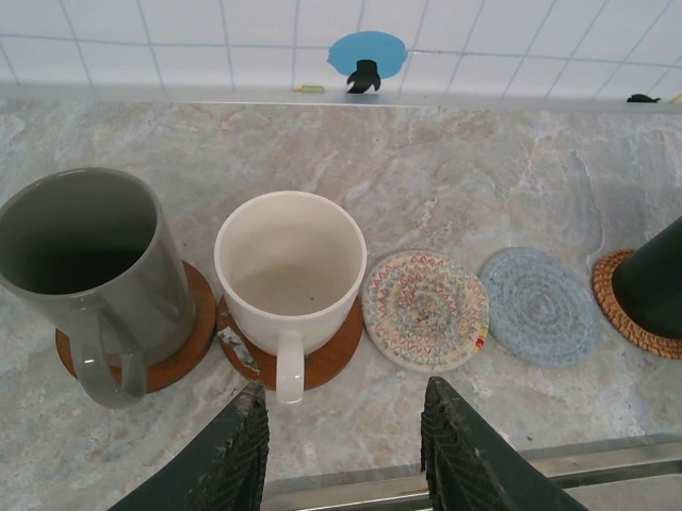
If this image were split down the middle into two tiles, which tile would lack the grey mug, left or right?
right
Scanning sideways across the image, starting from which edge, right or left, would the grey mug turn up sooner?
left
